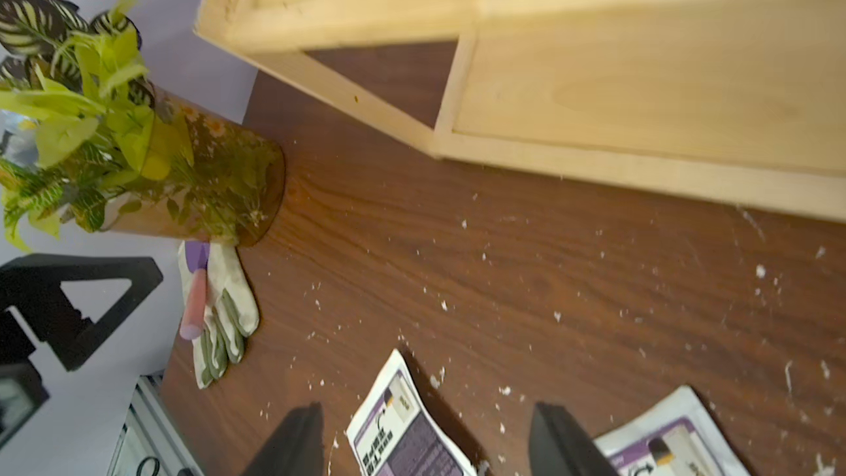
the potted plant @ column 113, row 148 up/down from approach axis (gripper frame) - 0.072 m down
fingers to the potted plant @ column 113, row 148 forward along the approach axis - 0.328 m
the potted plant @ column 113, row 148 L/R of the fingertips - left
